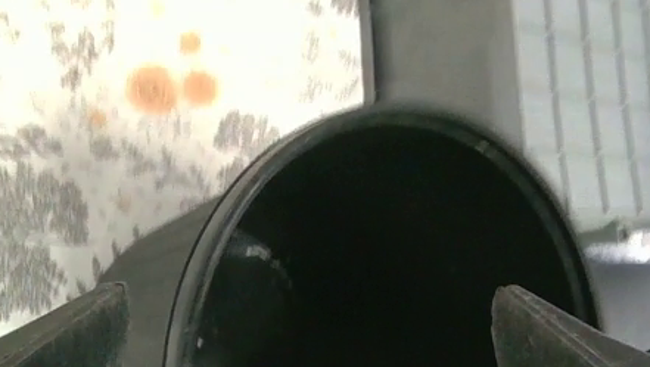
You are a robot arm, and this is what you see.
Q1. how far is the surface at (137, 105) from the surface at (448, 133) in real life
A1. about 29.2 cm

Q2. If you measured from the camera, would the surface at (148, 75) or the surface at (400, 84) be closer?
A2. the surface at (148, 75)

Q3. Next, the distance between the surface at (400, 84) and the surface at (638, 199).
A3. about 23.6 cm

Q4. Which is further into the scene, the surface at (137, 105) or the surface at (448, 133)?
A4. the surface at (137, 105)

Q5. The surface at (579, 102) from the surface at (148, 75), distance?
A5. about 35.4 cm

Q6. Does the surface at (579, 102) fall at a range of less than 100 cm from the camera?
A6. yes

